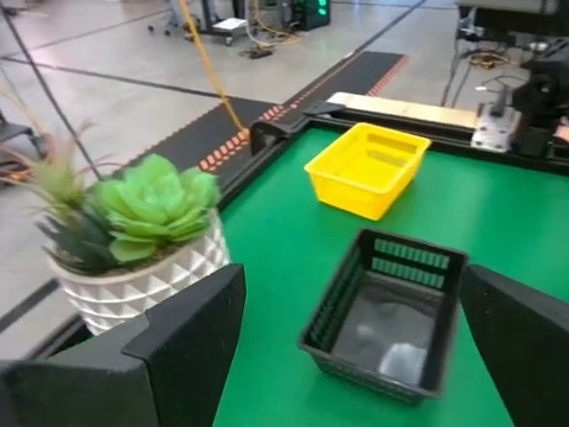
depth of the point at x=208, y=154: 2352mm.
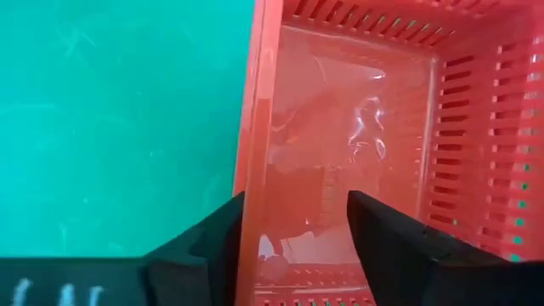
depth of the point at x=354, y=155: 159mm.
